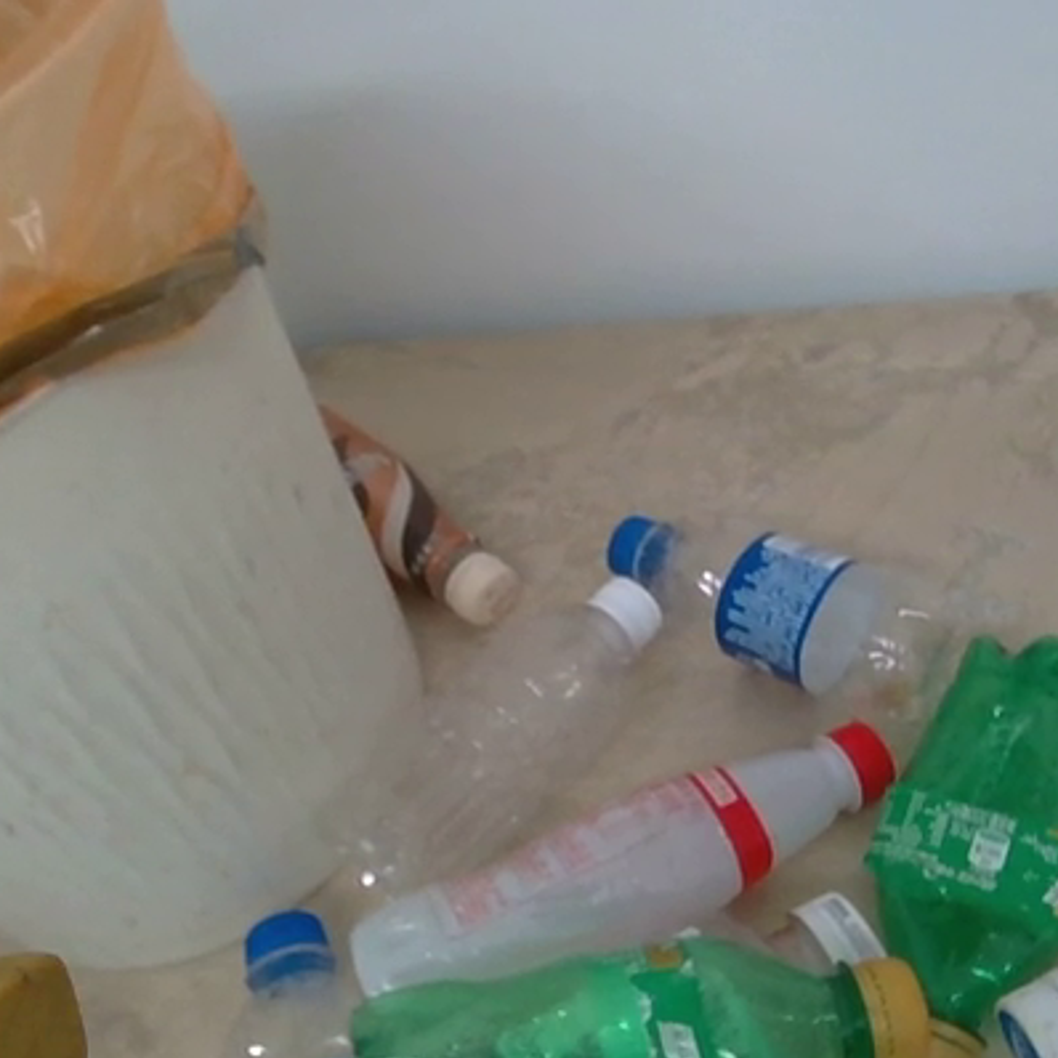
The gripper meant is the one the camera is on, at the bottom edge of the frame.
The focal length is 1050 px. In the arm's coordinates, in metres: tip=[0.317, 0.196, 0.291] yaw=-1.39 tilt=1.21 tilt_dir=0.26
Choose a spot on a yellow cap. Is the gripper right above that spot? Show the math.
Yellow cap: at (894, 1016)
Where the gripper would land: below the image
Gap right in the image ≈ 0.037 m
Gap up in the image ≈ 0.075 m
Image right, in the arm's axes = (cos(yaw), sin(yaw)) = (cos(-1.39), sin(-1.39)) = (0.180, -0.984)
Image up, in the arm's axes = (-sin(yaw), cos(yaw)) = (0.984, 0.180)
Move = gap right · image right + gap up · image up = 0.037 · (0.180, -0.984) + 0.075 · (0.984, 0.180) = (0.080, -0.023) m
Target = tip + move = (0.317, 0.196) + (0.080, -0.023) = (0.397, 0.173) m
Distance to move = √(0.080² + (-0.023)²) = 0.083 m
Lined up (within 0.02 m)? 0.083 ≥ 0.02, so no
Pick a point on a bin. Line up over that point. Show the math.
Bin: at (67, 692)
Where the gripper would land: below the image
Gap right in the image ≈ -0.180 m
Gap up in the image ≈ 0.149 m
Image right, in the arm's axes = (cos(yaw), sin(yaw)) = (cos(-1.39), sin(-1.39)) = (0.180, -0.984)
Image up, in the arm's axes = (-sin(yaw), cos(yaw)) = (0.984, 0.180)
Move = gap right · image right + gap up · image up = -0.180 · (0.180, -0.984) + 0.149 · (0.984, 0.180) = (0.114, 0.204) m
Target = tip + move = (0.317, 0.196) + (0.114, 0.204) = (0.431, 0.400) m
Distance to move = √(0.114² + 0.204²) = 0.234 m
Lined up before the move (within 0.02 m)? 0.234 ≥ 0.02, so no
